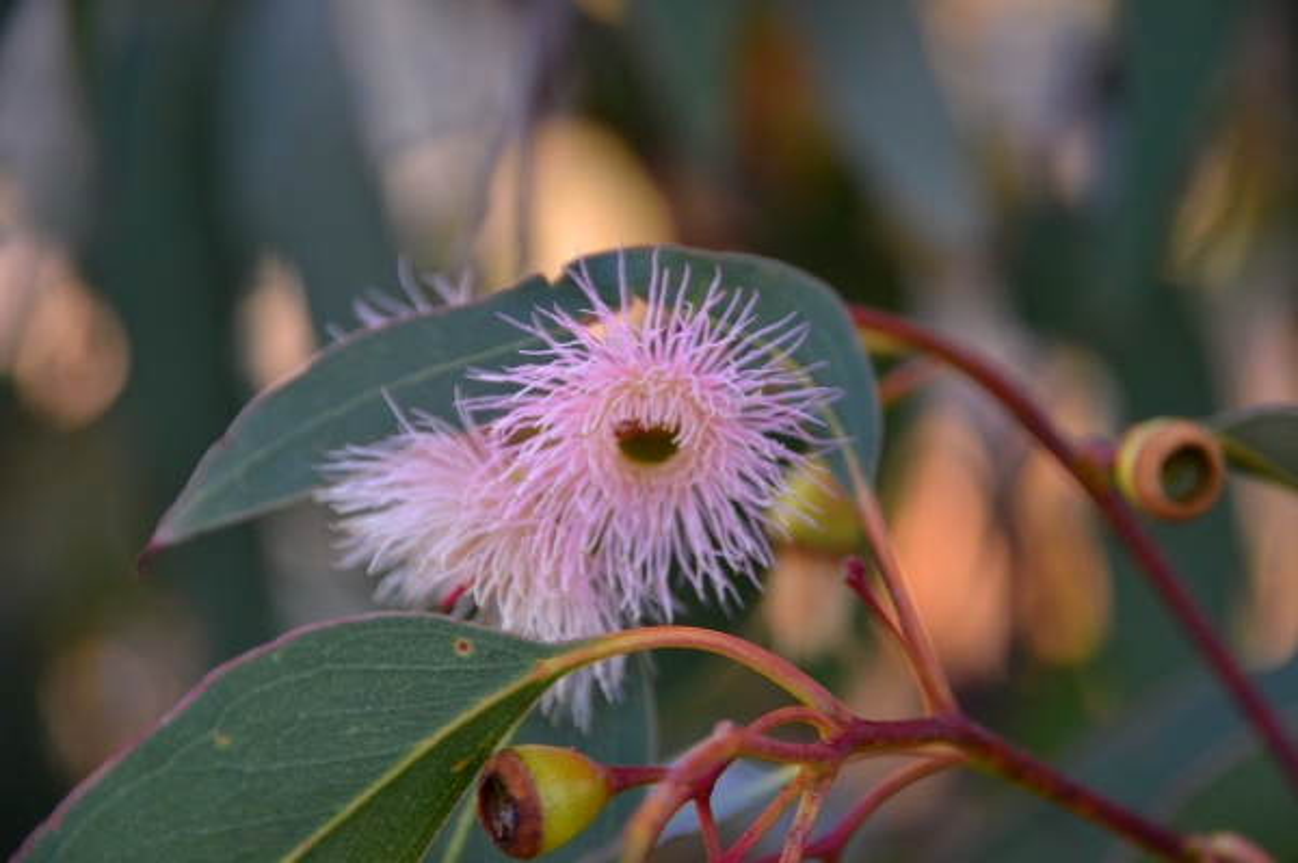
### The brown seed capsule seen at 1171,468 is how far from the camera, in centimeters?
16.4 cm.

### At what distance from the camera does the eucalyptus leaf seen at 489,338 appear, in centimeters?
15.0 cm.

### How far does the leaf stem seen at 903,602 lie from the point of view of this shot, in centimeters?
15.1 cm.

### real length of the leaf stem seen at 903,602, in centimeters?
2.0 cm.

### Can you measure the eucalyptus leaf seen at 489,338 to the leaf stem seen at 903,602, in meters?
0.037 m.

